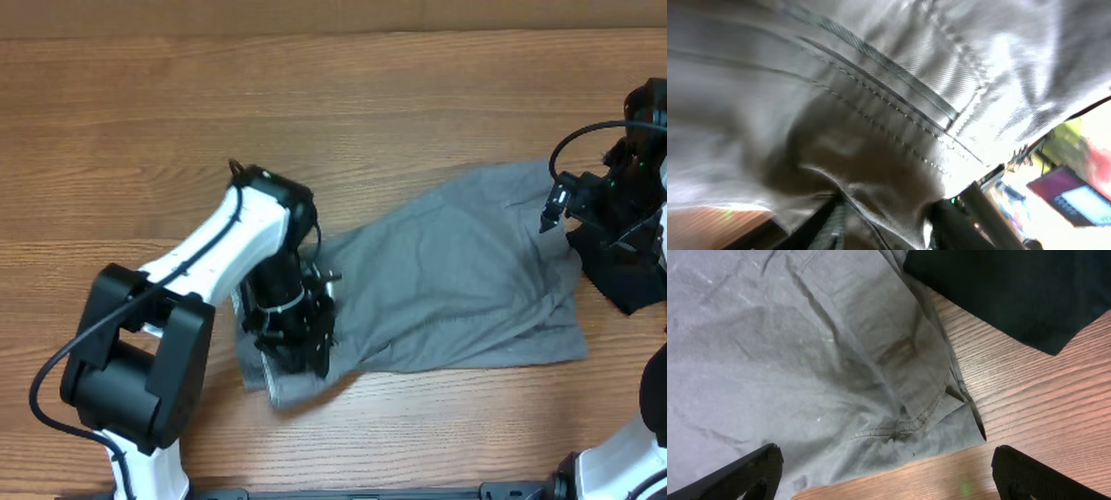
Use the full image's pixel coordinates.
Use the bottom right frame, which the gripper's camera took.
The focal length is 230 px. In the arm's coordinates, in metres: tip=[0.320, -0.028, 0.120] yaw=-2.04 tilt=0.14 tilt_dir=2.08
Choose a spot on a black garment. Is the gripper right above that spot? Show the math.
Black garment: pixel (1000, 285)
Spot straight below the gripper: (898, 340)
Gap right in the picture ≈ 0.074 m
Gap up in the picture ≈ 0.050 m
Picture right, in the arm's axes = (cos(yaw), sin(yaw)) = (cos(-2.04), sin(-2.04)) = (-0.452, -0.892)
Picture up, in the arm's axes = (-sin(yaw), cos(yaw)) = (0.892, -0.452)
Move = gap right × picture right + gap up × picture up = 0.074 × (-0.452, -0.892) + 0.050 × (0.892, -0.452) = (0.011, -0.089) m
New position = tip + move = (0.320, -0.028) + (0.011, -0.089) = (0.331, -0.117) m
Distance to move = √(0.011² + (-0.089)²) = 0.090 m
Lined up (within 0.02 m)? 0.090 ≥ 0.02, so no
